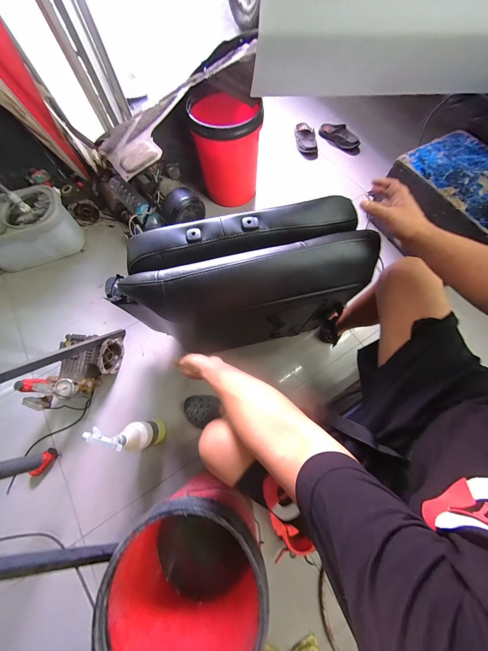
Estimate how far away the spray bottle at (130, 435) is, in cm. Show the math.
Endpoints: (82, 438), (165, 434)
Real size ≈ 26.2 cm
Size in pixels = √((165 - 82)² + (438 - 434)²) = 83 px
Focal length ≈ 220 px
Distance from the camera = focal length · real size / size in pixels = 220 · 26.2 / 83 = 69.4 cm
